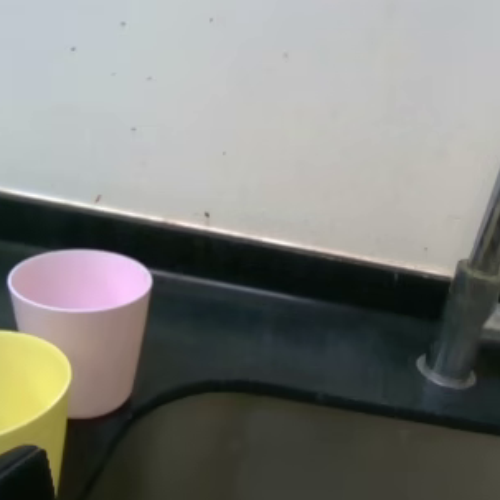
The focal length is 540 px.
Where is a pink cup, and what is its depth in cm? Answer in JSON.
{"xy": [78, 287], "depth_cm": 33.3}
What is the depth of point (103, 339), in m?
0.299
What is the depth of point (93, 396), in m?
0.318
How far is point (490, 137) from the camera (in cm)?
46.7
